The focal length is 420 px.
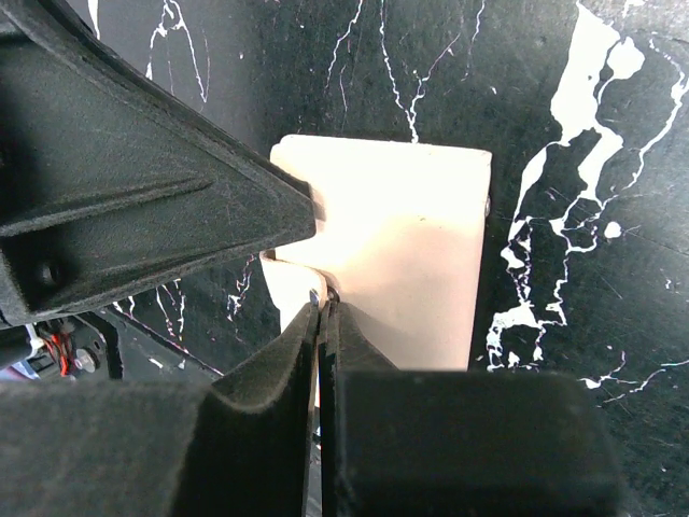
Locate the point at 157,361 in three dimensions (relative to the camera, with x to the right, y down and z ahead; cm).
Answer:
(-12.0, 6.3, 27.0)

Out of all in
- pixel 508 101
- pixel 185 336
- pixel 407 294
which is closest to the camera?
pixel 508 101

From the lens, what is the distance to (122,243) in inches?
4.45

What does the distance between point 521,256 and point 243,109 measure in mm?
114

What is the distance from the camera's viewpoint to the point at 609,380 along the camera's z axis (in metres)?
0.132

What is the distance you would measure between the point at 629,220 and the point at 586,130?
0.088 feet

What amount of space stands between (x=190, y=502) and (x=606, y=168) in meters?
0.122

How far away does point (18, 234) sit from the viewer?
0.317ft

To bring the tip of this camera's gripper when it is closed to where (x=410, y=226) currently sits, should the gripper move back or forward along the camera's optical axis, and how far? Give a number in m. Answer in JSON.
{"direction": "back", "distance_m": 0.020}

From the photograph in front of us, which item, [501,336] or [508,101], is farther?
[501,336]

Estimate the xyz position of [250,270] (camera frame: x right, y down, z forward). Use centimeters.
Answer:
(-4.3, 0.4, 19.3)

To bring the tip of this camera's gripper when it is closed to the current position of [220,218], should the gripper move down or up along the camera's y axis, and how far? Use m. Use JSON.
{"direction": "up", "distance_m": 0.029}

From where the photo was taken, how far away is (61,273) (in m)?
0.109

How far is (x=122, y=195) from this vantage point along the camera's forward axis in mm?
106

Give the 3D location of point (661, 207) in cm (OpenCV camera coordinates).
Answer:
(8.2, -1.4, 10.9)

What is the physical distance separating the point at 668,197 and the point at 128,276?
14.3 centimetres

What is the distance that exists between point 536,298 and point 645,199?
41 mm

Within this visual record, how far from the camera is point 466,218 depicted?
0.123m

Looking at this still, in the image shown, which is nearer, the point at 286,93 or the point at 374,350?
the point at 374,350

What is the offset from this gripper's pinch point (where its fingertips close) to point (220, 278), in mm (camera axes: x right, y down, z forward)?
(-52, -9, 56)

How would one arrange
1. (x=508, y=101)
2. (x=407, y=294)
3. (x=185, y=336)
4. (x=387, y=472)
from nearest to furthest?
1. (x=387, y=472)
2. (x=508, y=101)
3. (x=407, y=294)
4. (x=185, y=336)

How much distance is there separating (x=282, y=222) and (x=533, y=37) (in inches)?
3.32

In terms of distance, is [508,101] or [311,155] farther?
[311,155]

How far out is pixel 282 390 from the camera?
7.0 cm

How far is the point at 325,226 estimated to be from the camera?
0.465ft

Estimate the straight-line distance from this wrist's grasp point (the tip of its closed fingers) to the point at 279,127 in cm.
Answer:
6.9

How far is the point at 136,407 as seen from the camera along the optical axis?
0.032 m
